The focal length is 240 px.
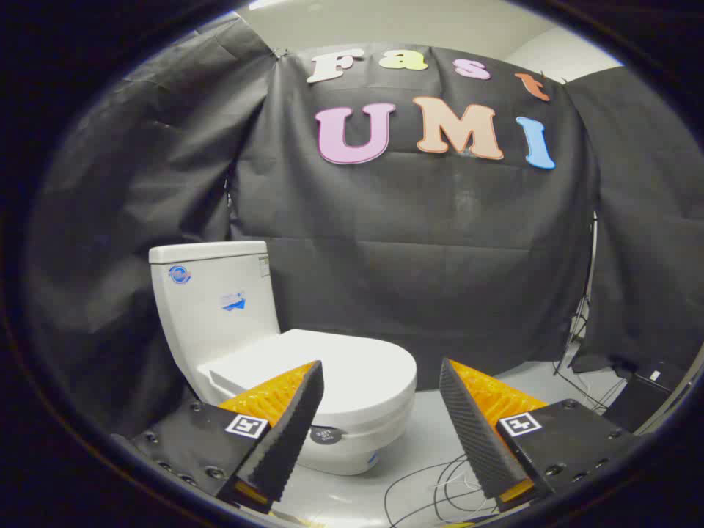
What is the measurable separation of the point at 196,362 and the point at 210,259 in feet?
0.854

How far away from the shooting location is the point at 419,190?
2.255ft

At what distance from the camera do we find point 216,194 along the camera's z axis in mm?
719

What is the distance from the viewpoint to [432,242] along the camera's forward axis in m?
0.696

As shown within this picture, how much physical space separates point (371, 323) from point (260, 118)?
0.965 metres

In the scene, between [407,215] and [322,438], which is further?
[407,215]

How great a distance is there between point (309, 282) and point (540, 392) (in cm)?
86.1

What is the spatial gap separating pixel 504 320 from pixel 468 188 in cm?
52.5

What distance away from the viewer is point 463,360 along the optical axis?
0.699 metres

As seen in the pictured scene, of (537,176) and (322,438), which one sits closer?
(322,438)

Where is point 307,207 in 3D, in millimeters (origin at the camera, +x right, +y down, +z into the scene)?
(-145, -203, 739)

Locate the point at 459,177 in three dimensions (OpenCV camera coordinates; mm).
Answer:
(331, -325, 666)

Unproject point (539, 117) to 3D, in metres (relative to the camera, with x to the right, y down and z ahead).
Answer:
(0.716, -0.715, 0.563)

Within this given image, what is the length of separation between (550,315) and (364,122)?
3.516 feet

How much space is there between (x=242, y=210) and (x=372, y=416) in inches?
31.09

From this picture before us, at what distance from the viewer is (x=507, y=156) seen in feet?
2.064

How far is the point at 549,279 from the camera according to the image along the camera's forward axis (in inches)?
25.46

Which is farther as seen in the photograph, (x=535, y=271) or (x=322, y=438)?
(x=535, y=271)

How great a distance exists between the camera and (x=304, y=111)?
702 millimetres

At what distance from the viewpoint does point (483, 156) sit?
64.2 centimetres

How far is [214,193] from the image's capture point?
70.7cm
